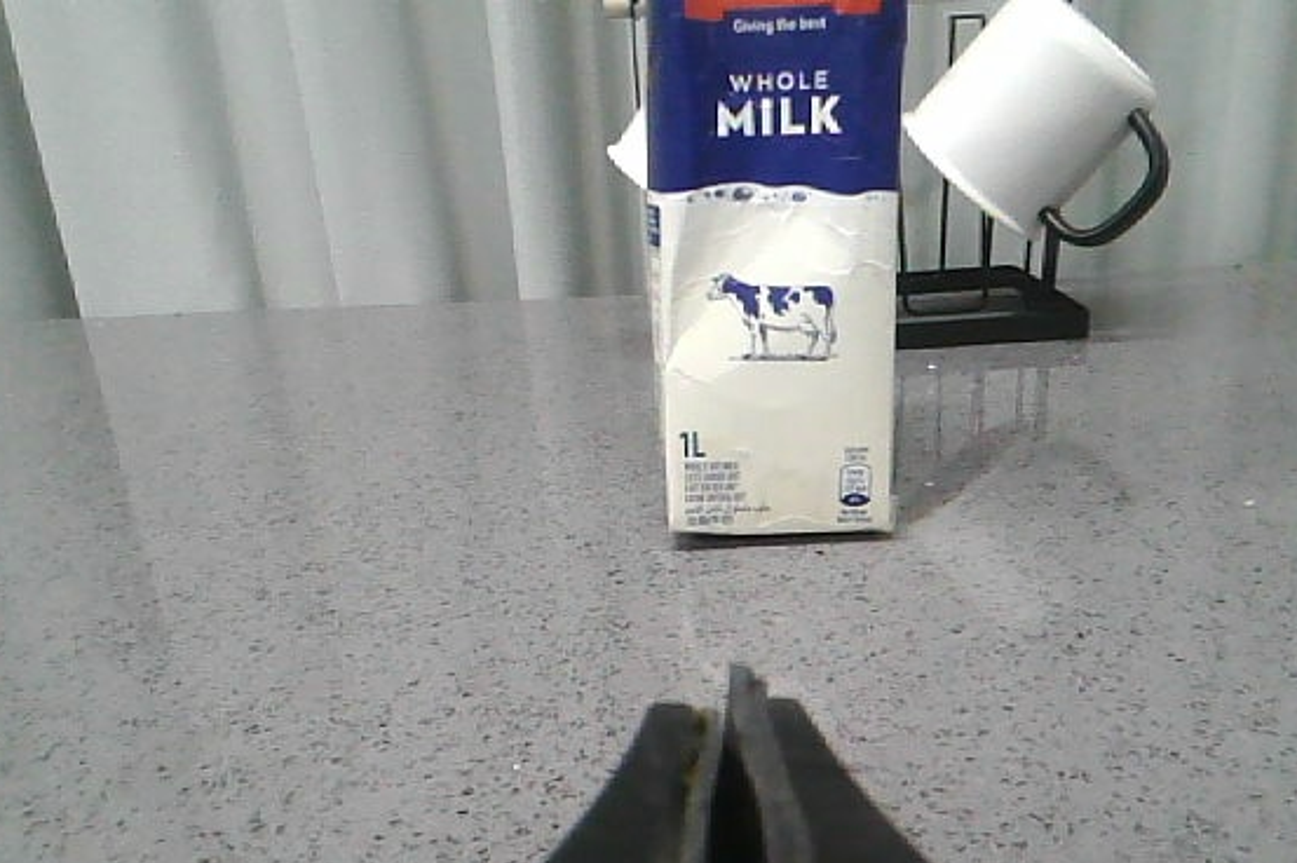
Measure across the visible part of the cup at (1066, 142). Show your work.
Actual size: about 11.5 cm
Opposite edges: (962, 51), (1146, 212)
Apparent size = sqrt((1146 - 962)^2 + (212 - 51)^2) = 244 px
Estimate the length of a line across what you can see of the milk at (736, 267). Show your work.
Actual size: about 7.3 cm
Opposite edges: (650, 267), (894, 267)
Apparent size = 894 - 650 = 244 px
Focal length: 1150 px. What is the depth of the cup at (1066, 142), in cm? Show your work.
Distance = focal length * actual size / apparent size = 1150 * 11.5 / 244 = 54.2 cm
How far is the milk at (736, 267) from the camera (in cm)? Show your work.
Distance = focal length * actual size / apparent size = 1150 * 7.3 / 244 = 34.4 cm
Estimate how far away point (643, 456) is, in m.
0.47
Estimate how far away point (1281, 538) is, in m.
0.37
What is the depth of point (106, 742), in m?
0.29
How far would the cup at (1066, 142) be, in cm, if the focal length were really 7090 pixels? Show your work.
Distance = focal length * actual size / apparent size = 7090 * 11.5 / 244 = 334.2 cm
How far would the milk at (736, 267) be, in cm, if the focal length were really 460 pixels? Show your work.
Distance = focal length * actual size / apparent size = 460 * 7.3 / 244 = 13.8 cm
